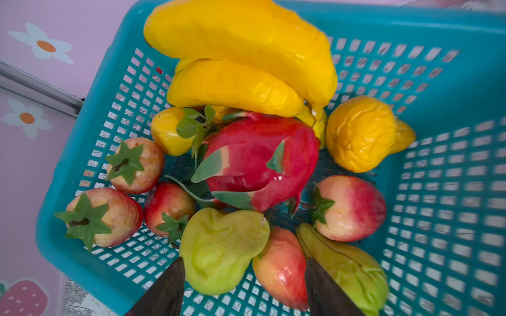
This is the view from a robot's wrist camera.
**Question:** quick one: x, y, z of the green pear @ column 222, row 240 from the camera in millimeters? axes x right, y up, z backward.
**Answer:** (-19, -57, -143)

